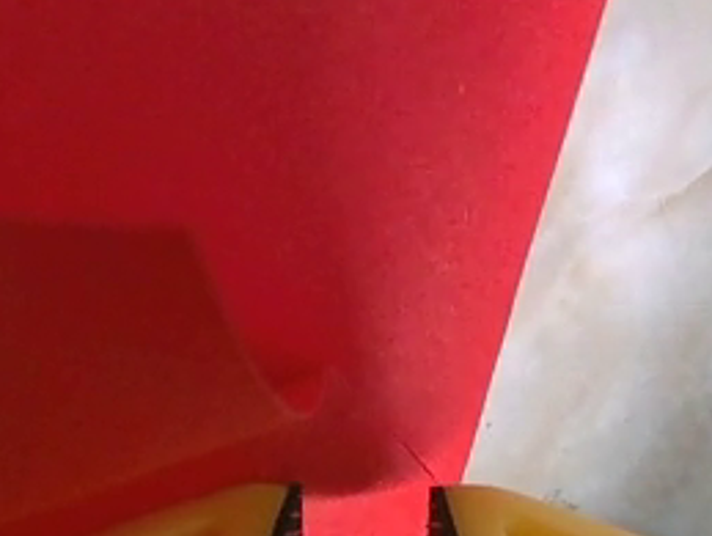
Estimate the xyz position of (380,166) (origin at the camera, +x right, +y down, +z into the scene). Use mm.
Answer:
(2, -8, 80)

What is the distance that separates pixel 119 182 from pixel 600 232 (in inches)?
2.48

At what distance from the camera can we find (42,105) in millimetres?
59

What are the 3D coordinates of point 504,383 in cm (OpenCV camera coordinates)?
(1.6, 1.2, 11.6)

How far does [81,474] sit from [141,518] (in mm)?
10

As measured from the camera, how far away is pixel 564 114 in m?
0.095

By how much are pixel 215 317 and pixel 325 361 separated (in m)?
0.014

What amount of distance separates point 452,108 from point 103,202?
30 mm

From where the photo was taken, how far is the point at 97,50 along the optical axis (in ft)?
0.194

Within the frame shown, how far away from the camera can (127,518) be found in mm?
82

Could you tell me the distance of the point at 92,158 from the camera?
0.206 ft

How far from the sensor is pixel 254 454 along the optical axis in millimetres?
88

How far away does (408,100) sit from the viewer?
7.9 centimetres

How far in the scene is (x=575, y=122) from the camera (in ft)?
0.326

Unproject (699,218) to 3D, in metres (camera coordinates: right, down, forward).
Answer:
(0.041, -0.006, 0.130)

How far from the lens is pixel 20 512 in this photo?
0.074 metres

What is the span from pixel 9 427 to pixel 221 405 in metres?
0.017
